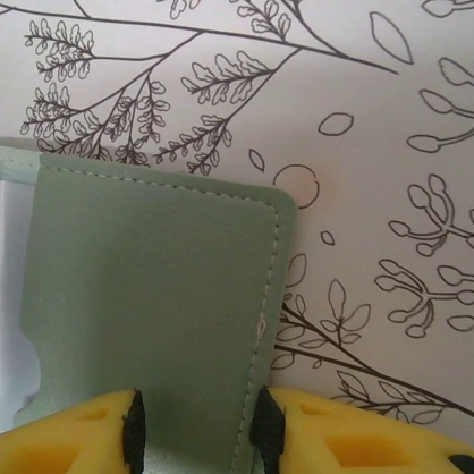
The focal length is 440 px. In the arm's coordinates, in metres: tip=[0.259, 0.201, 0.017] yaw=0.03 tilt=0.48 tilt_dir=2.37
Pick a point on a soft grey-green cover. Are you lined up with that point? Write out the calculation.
Soft grey-green cover: at (152, 285)
Going straight down, the gripper lands at: (208, 404)
Offset right in the picture ≈ -0.012 m
Offset up in the picture ≈ 0.025 m
Picture right, in the arm's axes = (cos(yaw), sin(yaw)) = (cos(0.03), sin(0.03)) = (1.000, 0.030)
Picture up, in the arm's axes = (-sin(yaw), cos(yaw)) = (-0.030, 1.000)
Move = offset right × picture right + offset up × picture up = -0.012 × (1.000, 0.030) + 0.025 × (-0.030, 1.000) = (-0.013, 0.025) m
New position = tip + move = (0.259, 0.201) + (-0.013, 0.025) = (0.246, 0.226) m
Length of the move = √((-0.013)² + 0.025²) = 0.028 m
Lined up (within 0.02 m)? 0.028 ≥ 0.02, so no
